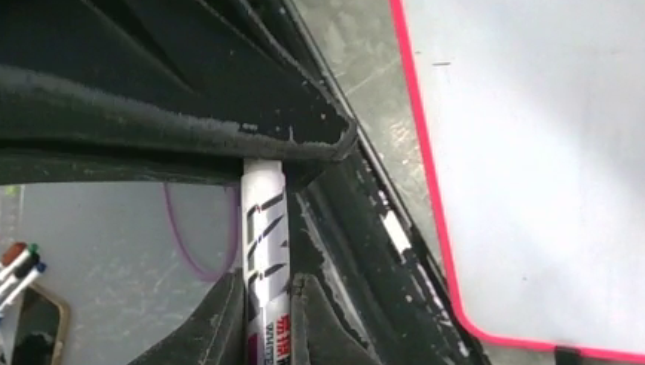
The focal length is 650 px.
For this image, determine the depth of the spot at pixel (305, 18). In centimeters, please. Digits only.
52
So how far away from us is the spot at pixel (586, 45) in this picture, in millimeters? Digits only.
294
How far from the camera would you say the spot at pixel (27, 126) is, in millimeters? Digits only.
117
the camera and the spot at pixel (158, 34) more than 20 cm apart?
Nope.
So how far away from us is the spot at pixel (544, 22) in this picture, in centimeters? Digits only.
30
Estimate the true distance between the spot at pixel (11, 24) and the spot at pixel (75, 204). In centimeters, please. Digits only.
58
